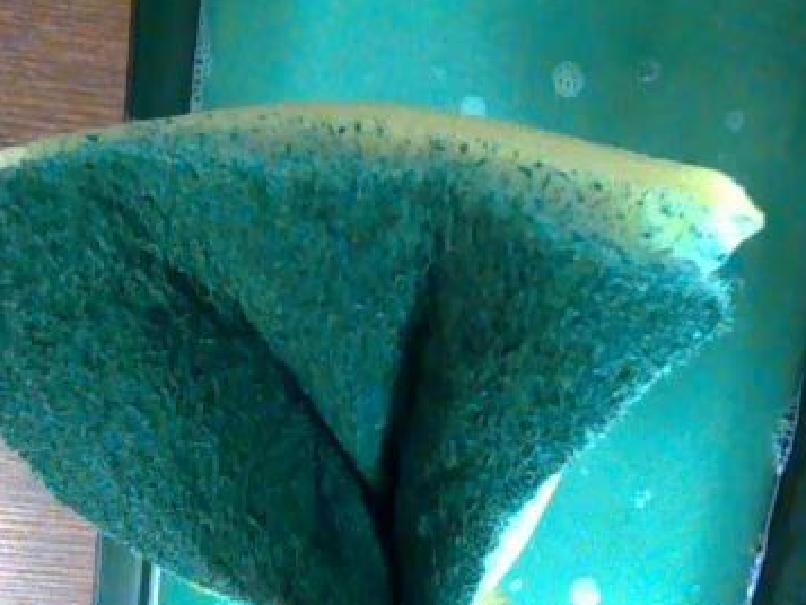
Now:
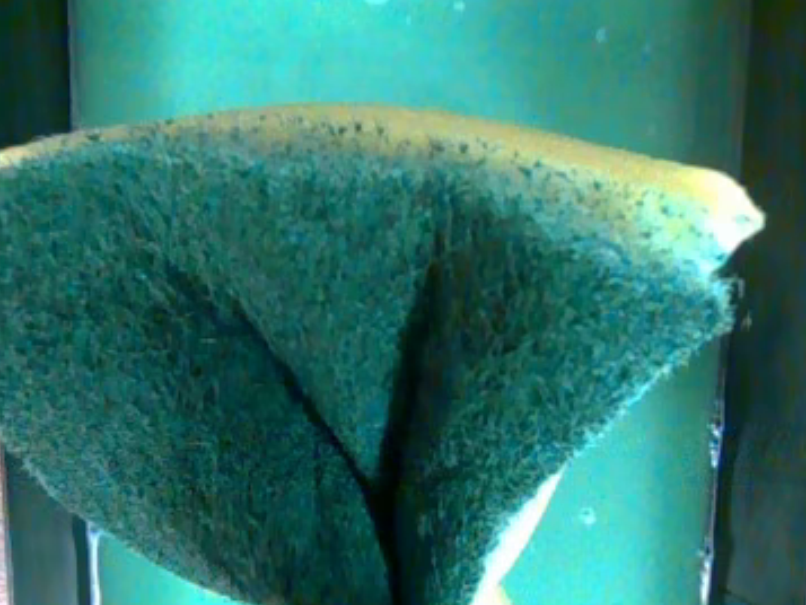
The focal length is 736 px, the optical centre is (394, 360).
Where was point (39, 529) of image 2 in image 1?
hidden
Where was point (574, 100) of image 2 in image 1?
[700, 86]
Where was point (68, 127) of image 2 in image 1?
[191, 44]
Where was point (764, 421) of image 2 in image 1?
out of view
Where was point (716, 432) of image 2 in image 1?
[786, 434]
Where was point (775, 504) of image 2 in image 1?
out of view
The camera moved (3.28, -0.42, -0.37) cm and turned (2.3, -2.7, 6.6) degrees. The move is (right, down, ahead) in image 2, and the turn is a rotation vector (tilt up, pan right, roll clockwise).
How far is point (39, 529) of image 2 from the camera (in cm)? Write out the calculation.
Same point in image 1: hidden, so can't triangulate
Depth ~ 16.9 cm
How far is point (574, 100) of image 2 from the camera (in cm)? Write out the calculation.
Same point in image 1: (700, 86)
Lens distortion: small
Without the rotation = (700, 86) rotated by (-2.3, 2.7, -6.6) degrees = (704, 79)
Disparity in x = 704 - 574 = 130 px
Pixels from centre = 704 - 394 = 310 px
Depth = (focal length * move right - pixels from centre * move ahead) / disparity = (736 * 3.28 - 310 * (-0.37)) / 130 = (2414.08 - (-114.7)) / 130 = 2528.78 / 130 = 19.5 cm
